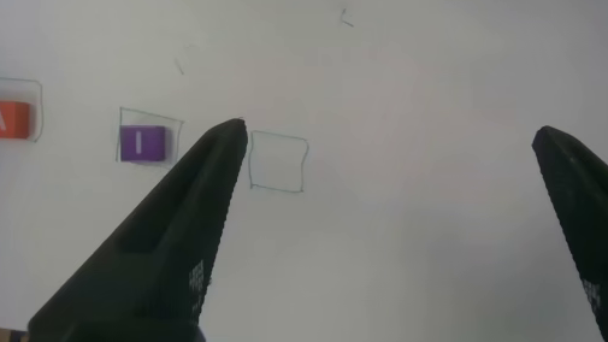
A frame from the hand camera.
The real width of the block at (141, 137) is roughly 0.034 m.
